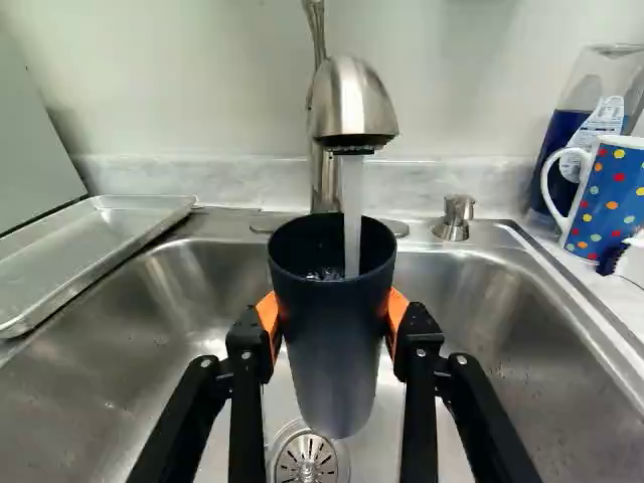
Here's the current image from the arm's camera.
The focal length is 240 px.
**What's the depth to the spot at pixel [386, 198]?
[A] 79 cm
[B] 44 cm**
[B]

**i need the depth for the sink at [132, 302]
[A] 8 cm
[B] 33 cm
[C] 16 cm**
[B]

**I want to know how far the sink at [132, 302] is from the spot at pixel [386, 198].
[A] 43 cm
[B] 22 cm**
[A]

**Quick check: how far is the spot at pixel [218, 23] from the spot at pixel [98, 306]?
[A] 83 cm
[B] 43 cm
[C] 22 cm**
[B]

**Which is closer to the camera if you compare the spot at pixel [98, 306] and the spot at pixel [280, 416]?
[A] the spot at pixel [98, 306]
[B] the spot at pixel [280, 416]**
[A]

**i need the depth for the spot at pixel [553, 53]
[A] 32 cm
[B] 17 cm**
[A]

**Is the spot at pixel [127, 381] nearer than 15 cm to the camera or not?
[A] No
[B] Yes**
[A]

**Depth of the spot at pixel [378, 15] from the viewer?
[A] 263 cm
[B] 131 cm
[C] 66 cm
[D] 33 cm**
[D]

